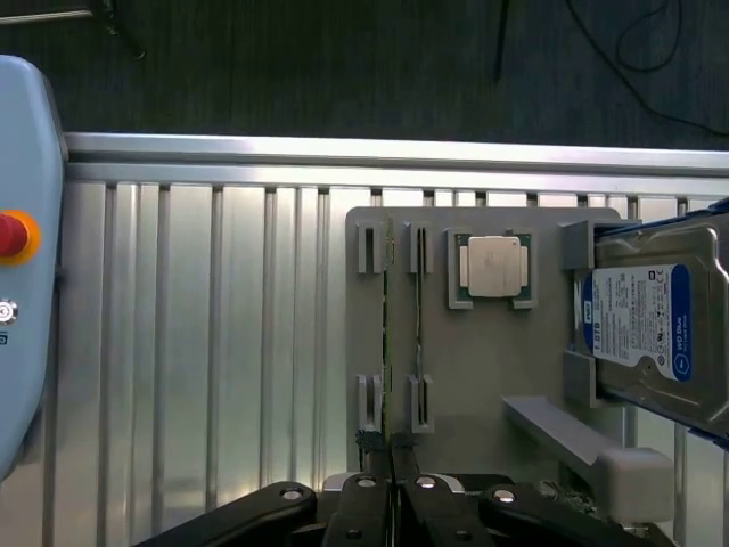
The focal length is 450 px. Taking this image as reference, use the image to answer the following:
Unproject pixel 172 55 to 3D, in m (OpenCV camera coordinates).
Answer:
(-0.501, -0.586, 1.165)

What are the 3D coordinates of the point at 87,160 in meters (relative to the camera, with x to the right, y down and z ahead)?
(-0.209, -0.090, 0.336)

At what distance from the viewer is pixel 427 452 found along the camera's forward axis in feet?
1.07

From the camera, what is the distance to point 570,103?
1.21m

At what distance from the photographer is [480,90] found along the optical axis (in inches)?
47.19

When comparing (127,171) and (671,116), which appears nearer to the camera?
(127,171)

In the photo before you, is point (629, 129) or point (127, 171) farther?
point (629, 129)

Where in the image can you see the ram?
(388,331)

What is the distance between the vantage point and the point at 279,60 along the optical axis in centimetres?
117.7

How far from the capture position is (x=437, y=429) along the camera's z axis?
32.9 centimetres

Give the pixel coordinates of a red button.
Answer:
(8, 233)

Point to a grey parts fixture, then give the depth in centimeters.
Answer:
(478, 377), 33.1 centimeters

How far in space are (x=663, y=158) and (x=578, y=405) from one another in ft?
0.67

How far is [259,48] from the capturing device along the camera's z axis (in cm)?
117.5

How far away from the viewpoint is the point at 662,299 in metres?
0.24

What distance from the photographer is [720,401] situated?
7.90 inches

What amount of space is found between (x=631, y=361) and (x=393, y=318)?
0.15m

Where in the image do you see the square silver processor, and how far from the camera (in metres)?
[493, 264], 0.320 metres

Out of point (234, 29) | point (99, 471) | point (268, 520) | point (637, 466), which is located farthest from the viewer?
point (234, 29)

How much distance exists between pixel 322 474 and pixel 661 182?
0.34 meters

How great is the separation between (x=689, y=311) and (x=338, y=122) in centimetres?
107.7

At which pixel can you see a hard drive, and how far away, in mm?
(637, 326), 257 mm
